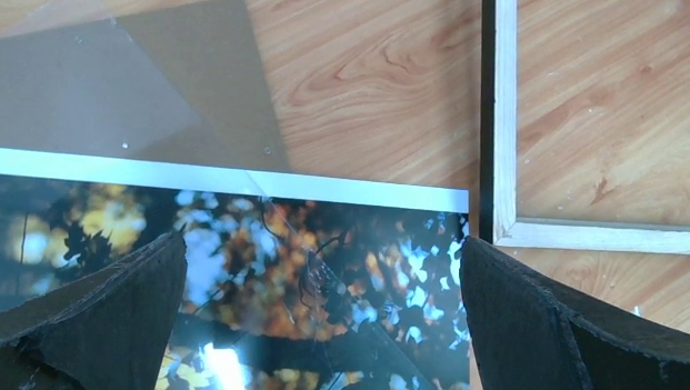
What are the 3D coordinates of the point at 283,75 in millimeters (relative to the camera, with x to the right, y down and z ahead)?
(-44, -85, 337)

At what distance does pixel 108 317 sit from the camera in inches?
3.69

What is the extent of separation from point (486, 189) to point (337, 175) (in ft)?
0.321

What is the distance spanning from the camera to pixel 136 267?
11.0cm

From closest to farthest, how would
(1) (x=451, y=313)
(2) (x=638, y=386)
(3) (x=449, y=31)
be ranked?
(2) (x=638, y=386) < (1) (x=451, y=313) < (3) (x=449, y=31)

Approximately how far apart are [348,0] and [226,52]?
100 mm

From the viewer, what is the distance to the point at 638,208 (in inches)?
14.14

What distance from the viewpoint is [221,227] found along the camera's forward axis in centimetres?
30.7

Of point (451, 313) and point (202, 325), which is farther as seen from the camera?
point (451, 313)

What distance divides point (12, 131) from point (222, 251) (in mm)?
157

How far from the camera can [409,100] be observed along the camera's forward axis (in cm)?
34.8

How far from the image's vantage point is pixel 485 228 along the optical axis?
315 millimetres

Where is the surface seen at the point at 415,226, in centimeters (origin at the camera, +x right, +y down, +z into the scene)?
(4.7, 2.1, 32.7)

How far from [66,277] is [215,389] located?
115mm

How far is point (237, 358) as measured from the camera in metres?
0.293

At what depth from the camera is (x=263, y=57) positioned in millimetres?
338

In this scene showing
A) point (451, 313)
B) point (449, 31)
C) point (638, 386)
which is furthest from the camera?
point (449, 31)

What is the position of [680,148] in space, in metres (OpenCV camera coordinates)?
(0.257, -0.036, 0.375)

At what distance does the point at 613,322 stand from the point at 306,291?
0.235 m

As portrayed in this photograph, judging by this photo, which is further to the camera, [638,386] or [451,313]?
[451,313]

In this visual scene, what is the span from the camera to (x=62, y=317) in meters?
0.082

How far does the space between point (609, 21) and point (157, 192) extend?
370 mm

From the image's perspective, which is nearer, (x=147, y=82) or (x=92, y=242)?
(x=92, y=242)
